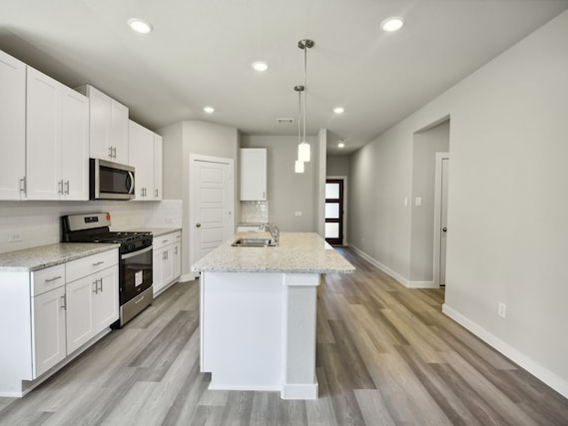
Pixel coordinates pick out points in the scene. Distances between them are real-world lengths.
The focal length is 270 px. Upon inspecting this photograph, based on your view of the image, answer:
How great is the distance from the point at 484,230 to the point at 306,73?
232 cm

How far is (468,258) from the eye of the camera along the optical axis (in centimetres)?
288

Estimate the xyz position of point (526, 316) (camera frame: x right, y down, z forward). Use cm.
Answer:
(190, 82, 219)

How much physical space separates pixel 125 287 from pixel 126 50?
2218 millimetres

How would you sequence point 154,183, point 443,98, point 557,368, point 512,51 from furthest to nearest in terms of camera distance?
point 154,183 > point 443,98 > point 512,51 > point 557,368

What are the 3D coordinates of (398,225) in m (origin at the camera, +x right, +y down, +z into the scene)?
(1.89, 0.21, 4.55)

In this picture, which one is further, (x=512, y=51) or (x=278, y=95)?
(x=278, y=95)

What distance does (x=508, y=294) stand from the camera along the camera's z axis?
2.36m

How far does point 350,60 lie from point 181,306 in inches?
127

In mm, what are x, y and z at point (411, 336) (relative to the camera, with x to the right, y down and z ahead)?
(1229, 1194, 2665)

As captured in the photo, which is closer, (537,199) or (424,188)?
(537,199)

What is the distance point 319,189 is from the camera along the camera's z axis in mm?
4819

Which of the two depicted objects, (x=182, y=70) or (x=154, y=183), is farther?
(x=154, y=183)

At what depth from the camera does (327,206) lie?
821 centimetres

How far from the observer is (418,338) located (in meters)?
2.63

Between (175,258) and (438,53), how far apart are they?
3.98 meters

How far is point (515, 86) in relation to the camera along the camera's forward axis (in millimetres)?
2311

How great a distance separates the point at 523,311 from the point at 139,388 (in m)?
2.95

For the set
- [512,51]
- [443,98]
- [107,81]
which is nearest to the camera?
[512,51]

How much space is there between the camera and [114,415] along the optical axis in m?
1.60

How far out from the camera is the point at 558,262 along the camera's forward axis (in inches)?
76.7

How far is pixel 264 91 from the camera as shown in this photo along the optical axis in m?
3.23

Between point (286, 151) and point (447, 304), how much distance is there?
3.65 metres
